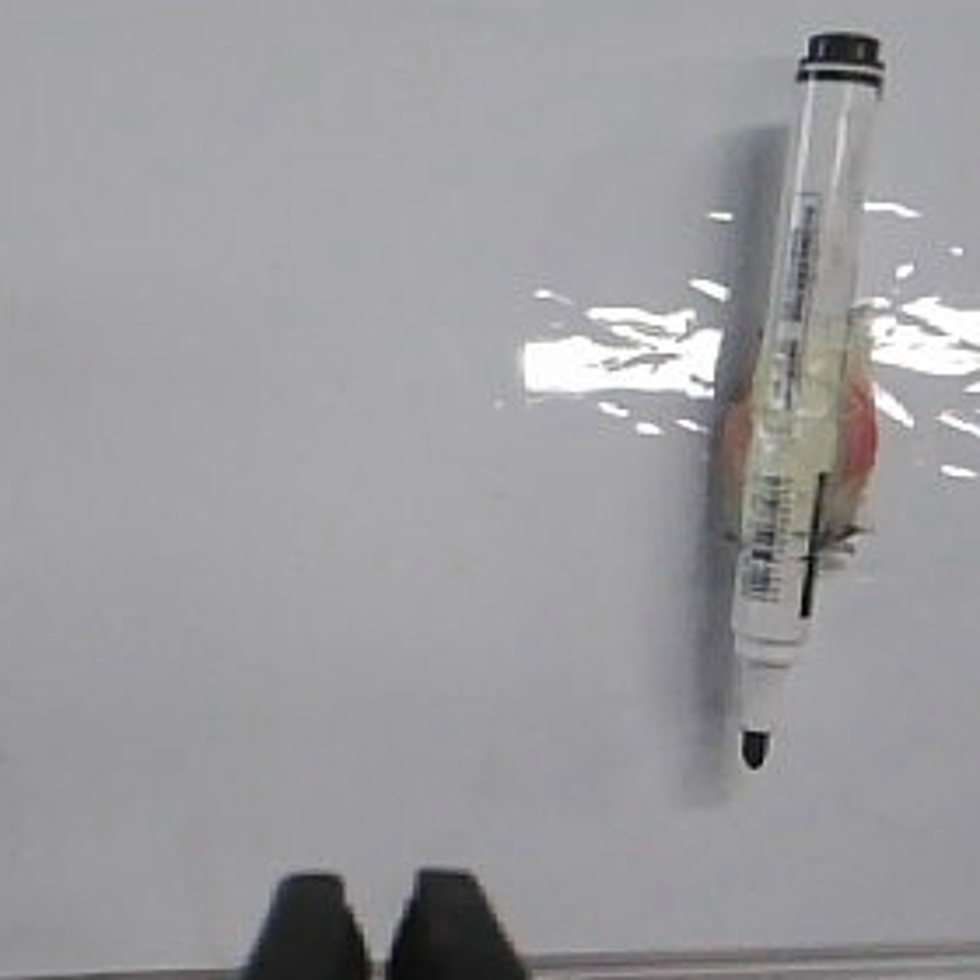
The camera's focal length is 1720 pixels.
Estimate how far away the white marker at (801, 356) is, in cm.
31.9
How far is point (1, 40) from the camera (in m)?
0.335
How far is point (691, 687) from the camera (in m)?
0.350
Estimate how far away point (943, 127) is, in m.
0.337
